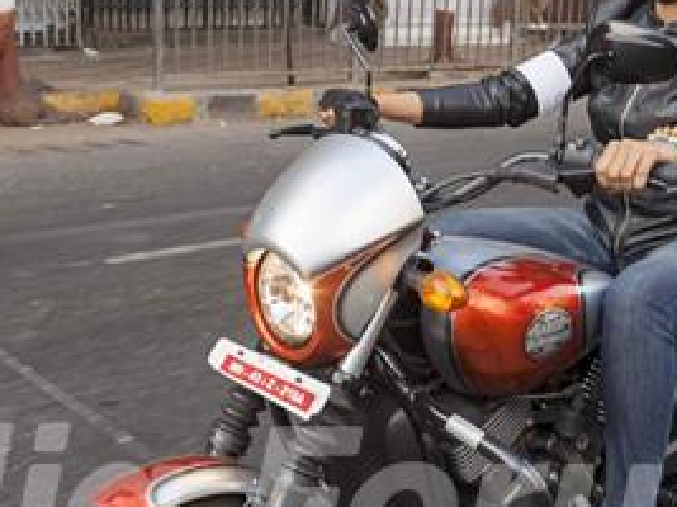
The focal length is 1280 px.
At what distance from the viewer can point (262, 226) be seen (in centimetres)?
222

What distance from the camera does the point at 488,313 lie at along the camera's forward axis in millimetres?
2433

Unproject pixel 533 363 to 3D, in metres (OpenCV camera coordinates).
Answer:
(0.39, 0.22, 2.56)

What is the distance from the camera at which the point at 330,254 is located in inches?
85.3

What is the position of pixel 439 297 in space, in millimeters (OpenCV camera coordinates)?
(180, 79, 2271)

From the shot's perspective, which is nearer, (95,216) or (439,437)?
(439,437)

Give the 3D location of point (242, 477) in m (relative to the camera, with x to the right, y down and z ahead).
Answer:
(-0.17, 0.40, 2.29)

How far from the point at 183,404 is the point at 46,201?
3612 millimetres

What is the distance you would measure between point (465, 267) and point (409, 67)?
37.0 ft

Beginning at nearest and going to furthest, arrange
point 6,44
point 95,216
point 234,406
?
point 234,406, point 95,216, point 6,44

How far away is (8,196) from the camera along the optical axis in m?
7.89

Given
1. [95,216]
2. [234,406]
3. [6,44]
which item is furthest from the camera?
[6,44]

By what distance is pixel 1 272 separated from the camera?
20.0 feet

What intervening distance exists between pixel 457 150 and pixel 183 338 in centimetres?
491

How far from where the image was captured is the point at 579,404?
2.80m

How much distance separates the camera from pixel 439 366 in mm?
2478

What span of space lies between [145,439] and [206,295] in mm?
1726

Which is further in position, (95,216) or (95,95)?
(95,95)

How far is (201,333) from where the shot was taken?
529 cm

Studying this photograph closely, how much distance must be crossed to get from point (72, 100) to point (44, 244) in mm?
4658

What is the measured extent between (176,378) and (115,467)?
80 centimetres

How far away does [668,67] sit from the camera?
2296 mm
